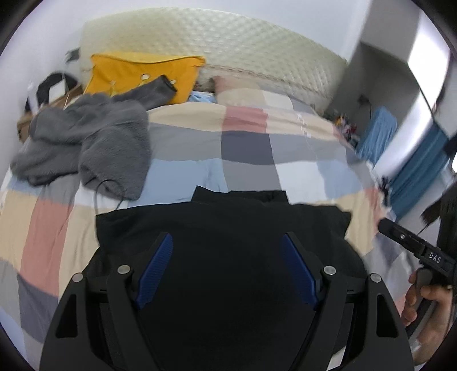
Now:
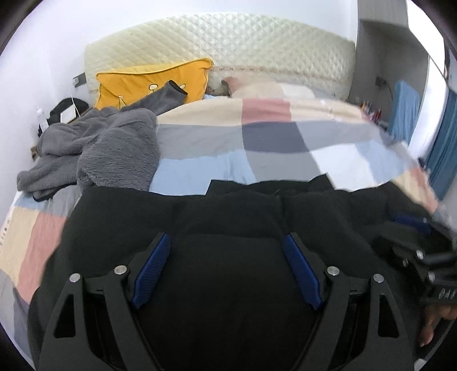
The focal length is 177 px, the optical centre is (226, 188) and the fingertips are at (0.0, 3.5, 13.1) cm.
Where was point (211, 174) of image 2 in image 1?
[194, 178]
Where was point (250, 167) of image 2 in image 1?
[224, 175]
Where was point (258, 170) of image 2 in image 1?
[229, 179]
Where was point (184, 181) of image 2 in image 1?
[172, 182]
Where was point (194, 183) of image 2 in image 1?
[180, 186]
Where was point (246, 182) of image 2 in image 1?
[221, 190]
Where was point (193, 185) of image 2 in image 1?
[179, 188]
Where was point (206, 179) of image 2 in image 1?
[192, 184]
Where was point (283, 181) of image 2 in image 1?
[249, 192]
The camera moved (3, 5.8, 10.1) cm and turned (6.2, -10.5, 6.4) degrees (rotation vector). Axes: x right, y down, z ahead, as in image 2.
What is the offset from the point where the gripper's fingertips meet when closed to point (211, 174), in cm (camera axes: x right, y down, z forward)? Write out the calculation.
Match in image 1: (194, 178)
Lens distortion: small
Without the rotation = (194, 178) rotated by (-6.2, 10.5, -6.4) degrees = (227, 199)
Parallax in y = 199 - 174 = 25 px
Pixels from centre = 199 - 188 = 11 px
Depth = (focal length × move down - pixels from centre × move ahead) / parallax = (177 × 5.8 - 11 × 10.1) / 25 = (1026.6 - 111.1) / 25 = 915.5 / 25 = 36.6 cm
Right of the camera = (x - centre x) × depth / focal length = (211 - 226) × 36.6 / 177 = -3.1 cm
Down from the camera = (y - centre y) × depth / focal length = (174 - 188) × 36.6 / 177 = -2.9 cm
From the fingertips = (right, down, depth) - fingertips = (-3.1, -2.9, 36.6) - (0.0, 3.5, 13.1) = (-3.1, -6.4, 23.5) cm
Between the fingers? no
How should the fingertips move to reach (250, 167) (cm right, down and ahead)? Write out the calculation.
Match in image 1: (224, 175)
Lens distortion: small
Without the rotation = (224, 175) rotated by (-6.2, 10.5, -6.4) degrees = (256, 193)
Parallax in y = 193 - 167 = 26 px
Pixels from centre = 193 - 188 = 5 px
Depth = (focal length × move down - pixels from centre × move ahead) / parallax = (177 × 5.8 - 5 × 10.1) / 26 = (1026.6 - 50.5) / 26 = 976.1 / 26 = 37.5 cm
Right of the camera = (x - centre x) × depth / focal length = (250 - 226) × 37.5 / 177 = 5.1 cm
Down from the camera = (y - centre y) × depth / focal length = (167 - 188) × 37.5 / 177 = -4.4 cm
From the fingertips = (right, down, depth) - fingertips = (5.1, -4.4, 37.5) - (0.0, 3.5, 13.1) = (5.1, -7.9, 24.4) cm
Between the fingers? no
